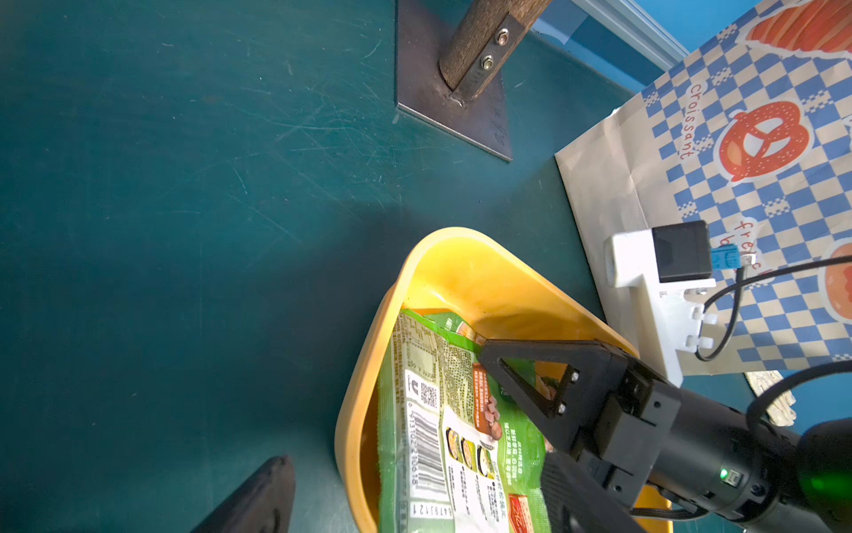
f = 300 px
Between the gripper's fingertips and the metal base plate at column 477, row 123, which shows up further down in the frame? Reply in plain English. The gripper's fingertips are further down in the frame.
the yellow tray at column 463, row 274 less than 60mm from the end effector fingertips no
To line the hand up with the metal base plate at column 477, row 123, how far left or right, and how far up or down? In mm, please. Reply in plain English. The offset is 57mm right and 89mm up.
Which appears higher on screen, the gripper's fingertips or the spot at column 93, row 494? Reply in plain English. In the picture, the gripper's fingertips appear higher than the spot at column 93, row 494.
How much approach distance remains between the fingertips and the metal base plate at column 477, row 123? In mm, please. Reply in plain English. Estimated 273mm.
